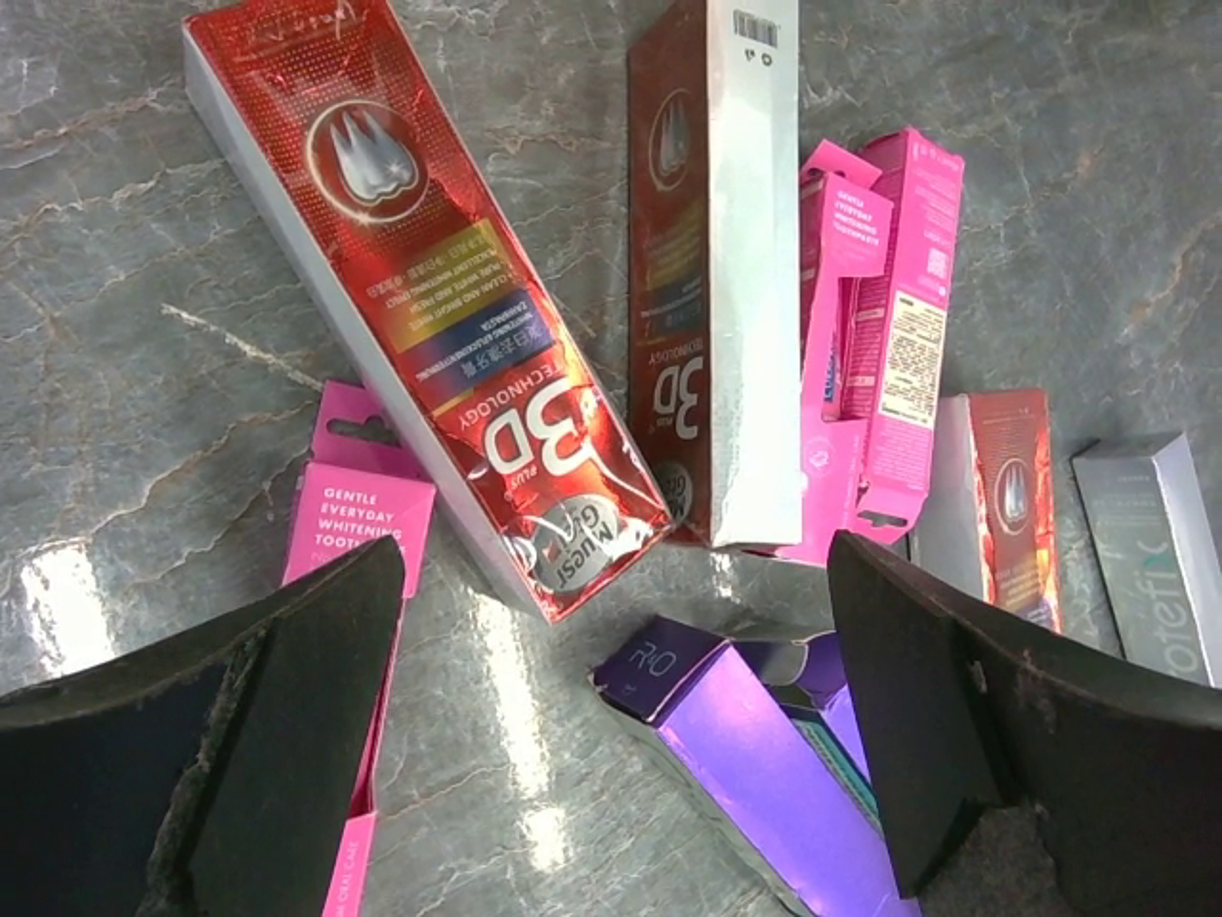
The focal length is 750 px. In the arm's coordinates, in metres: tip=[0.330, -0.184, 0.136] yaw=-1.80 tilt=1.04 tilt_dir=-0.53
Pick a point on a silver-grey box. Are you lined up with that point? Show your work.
Silver-grey box: at (1138, 486)
Where the gripper would land if lowered straight down: (480, 544)
Gap right in the image ≈ 0.364 m
Gap up in the image ≈ 0.026 m
Image right, in the arm's axes = (cos(yaw), sin(yaw)) = (cos(-1.80), sin(-1.80)) = (-0.227, -0.974)
Image up, in the arm's axes = (-sin(yaw), cos(yaw)) = (0.974, -0.227)
Move = gap right · image right + gap up · image up = 0.364 · (-0.227, -0.974) + 0.026 · (0.974, -0.227) = (-0.057, -0.360) m
New position = tip + move = (0.330, -0.184) + (-0.057, -0.360) = (0.273, -0.544) m
Distance to move = √((-0.057)² + (-0.360)²) = 0.364 m
Lined up (within 0.02 m)? 0.364 ≥ 0.02, so no
